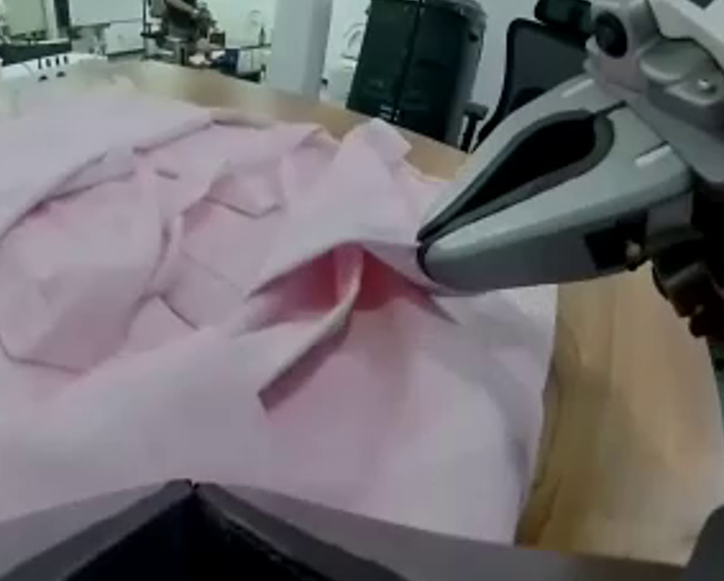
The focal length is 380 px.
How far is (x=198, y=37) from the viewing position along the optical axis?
3.148 m

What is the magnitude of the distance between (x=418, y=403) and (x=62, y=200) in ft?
0.884

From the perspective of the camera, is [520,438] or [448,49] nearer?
[520,438]

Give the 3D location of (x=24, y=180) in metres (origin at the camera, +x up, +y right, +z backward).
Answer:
(0.089, -0.242, -0.207)

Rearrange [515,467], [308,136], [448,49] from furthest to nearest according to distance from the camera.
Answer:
[448,49]
[308,136]
[515,467]

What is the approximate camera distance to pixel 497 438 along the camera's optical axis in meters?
0.189

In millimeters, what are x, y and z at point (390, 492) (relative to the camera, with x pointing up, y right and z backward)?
(-77, 15, -149)

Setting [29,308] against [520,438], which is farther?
[520,438]

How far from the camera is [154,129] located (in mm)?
337

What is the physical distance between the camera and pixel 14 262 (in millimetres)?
151

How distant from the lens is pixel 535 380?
0.229 m

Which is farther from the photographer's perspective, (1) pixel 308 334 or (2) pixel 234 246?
(2) pixel 234 246

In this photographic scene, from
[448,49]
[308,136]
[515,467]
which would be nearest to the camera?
[515,467]

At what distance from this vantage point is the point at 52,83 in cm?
47.8

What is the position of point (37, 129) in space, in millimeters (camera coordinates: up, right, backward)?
(191, -337, -302)

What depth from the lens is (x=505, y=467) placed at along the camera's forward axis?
17.8 cm

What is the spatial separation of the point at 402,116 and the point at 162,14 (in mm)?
2752

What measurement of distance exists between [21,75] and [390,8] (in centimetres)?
311.9

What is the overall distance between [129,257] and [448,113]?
2.119 meters

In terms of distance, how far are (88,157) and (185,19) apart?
390.0 cm

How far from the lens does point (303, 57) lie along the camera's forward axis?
196.6cm

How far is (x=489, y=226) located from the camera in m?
0.157

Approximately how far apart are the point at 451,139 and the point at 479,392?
213.2 centimetres
